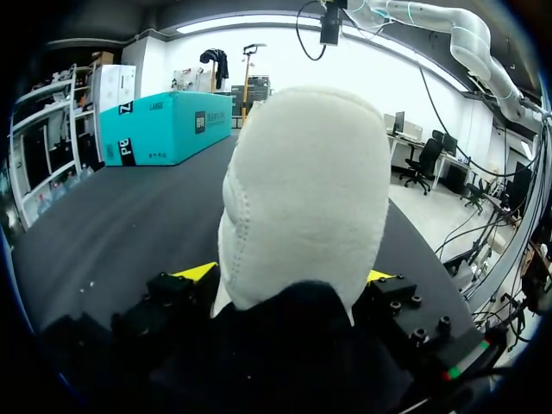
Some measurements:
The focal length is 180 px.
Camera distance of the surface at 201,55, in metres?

Roughly 1.68 m

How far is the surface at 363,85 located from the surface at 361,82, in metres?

Roughly 0.07 m

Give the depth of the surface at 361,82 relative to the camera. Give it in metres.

Roughly 2.47 m

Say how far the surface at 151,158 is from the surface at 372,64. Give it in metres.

Roughly 3.59 m

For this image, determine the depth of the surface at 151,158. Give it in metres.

Roughly 0.31 m

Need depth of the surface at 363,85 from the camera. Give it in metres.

Roughly 2.50 m

